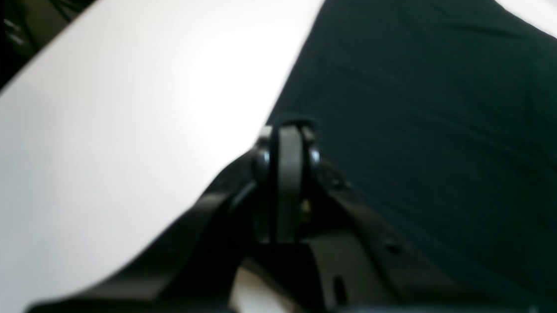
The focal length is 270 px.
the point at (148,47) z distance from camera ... 26.5 centimeters
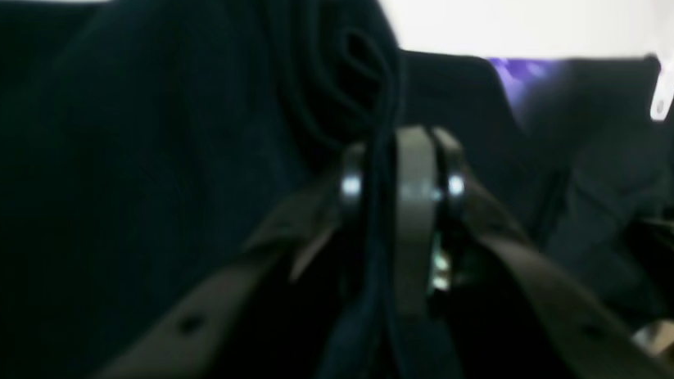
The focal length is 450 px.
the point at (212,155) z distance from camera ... 20.4 centimeters
